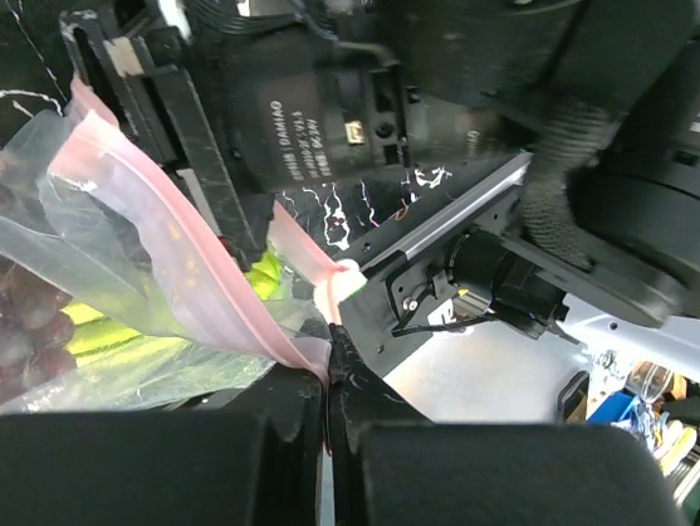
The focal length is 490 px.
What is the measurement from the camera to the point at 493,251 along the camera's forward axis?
0.473 m

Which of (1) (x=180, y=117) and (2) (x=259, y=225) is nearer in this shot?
(1) (x=180, y=117)

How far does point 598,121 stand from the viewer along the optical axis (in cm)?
11.8

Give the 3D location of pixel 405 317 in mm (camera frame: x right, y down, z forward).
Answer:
(55, 55, 496)

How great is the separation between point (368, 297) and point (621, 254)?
0.332 meters

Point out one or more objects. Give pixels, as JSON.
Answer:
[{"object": "pink zip strip", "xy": [210, 247]}]

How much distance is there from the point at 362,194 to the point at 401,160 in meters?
0.262

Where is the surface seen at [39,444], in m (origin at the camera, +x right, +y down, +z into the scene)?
(-0.021, 0.012, 0.032)

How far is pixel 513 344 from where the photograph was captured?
2.151 feet

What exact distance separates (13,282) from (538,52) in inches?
10.13

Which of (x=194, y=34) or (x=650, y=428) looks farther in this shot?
(x=650, y=428)

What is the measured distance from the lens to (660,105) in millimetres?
134

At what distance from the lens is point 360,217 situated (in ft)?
1.413

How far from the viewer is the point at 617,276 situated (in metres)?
0.142

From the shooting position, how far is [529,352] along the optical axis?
2.273ft

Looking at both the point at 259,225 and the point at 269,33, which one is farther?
the point at 259,225

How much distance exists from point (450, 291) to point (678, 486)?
4.074 meters

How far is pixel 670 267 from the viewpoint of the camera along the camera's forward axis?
0.446 ft
